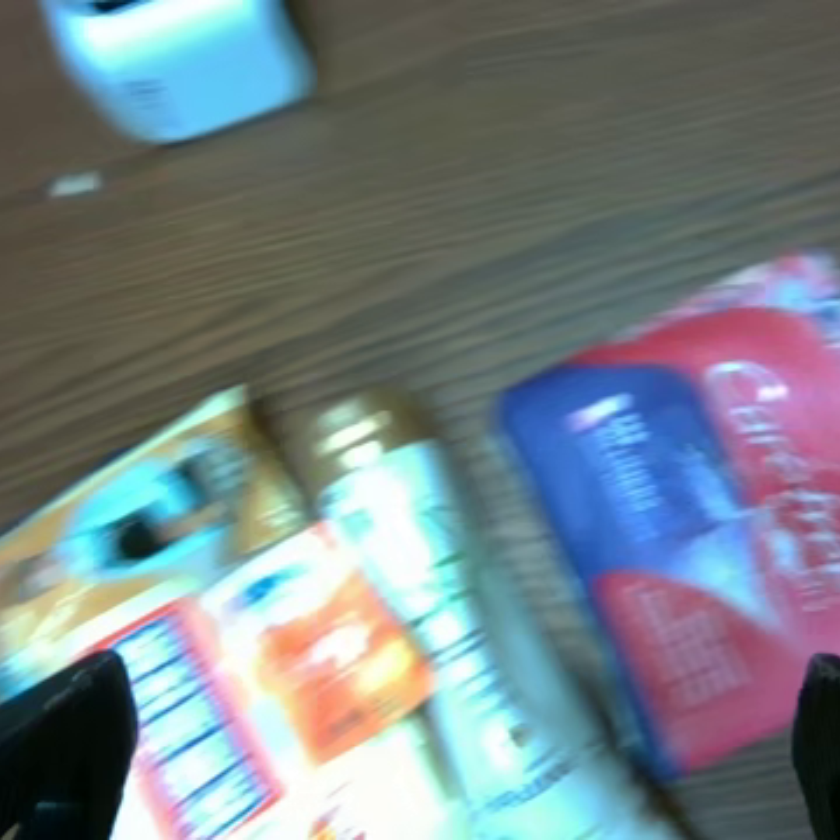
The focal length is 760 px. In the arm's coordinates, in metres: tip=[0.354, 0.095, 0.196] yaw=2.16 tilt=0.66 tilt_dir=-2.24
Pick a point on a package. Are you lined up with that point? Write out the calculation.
Package: pixel (780, 535)
Going straight down, the gripper lands at: (571, 617)
Error right in the image ≈ 0.063 m
Error up in the image ≈ 0.025 m
Image right, in the arm's axes = (cos(yaw), sin(yaw)) = (cos(2.16), sin(2.16)) = (-0.556, 0.831)
Image up, in the arm's axes = (-sin(yaw), cos(yaw)) = (-0.831, -0.556)
Move = error right × image right + error up × image up = 0.063 × (-0.556, 0.831) + 0.025 × (-0.831, -0.556) = (-0.056, 0.038) m
Target = tip + move = (0.354, 0.095) + (-0.056, 0.038) = (0.298, 0.133) m
Distance to move = √((-0.056)² + 0.038²) = 0.068 m
Lined up (within 0.02 m)? 0.068 ≥ 0.02, so no
